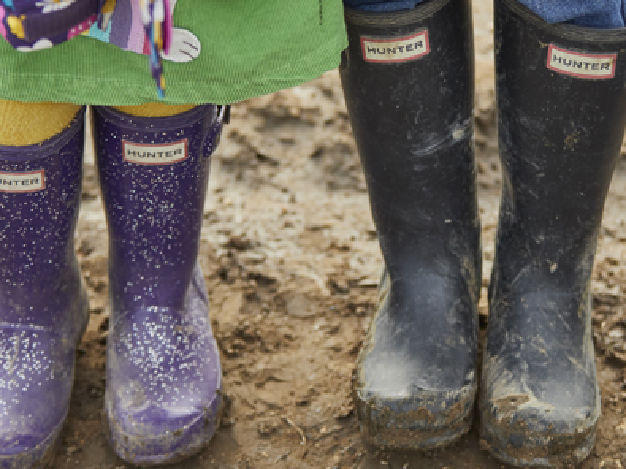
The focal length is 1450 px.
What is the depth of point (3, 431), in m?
0.854
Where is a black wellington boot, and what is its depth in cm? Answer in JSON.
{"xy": [555, 221], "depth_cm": 88.2}
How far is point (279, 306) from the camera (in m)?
1.011
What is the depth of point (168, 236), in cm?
87.1
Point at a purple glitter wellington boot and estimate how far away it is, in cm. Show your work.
Pixel: (159, 282)
Edge pixels: (152, 118), (162, 463)
Span in the image = sqrt((162 - 152)^2 + (463 - 118)^2) = 345 px
Actual span ≈ 20.9 cm
Distance = focal length * actual span / span in the image = 1450 * 20.9 / 345 = 87.8 cm
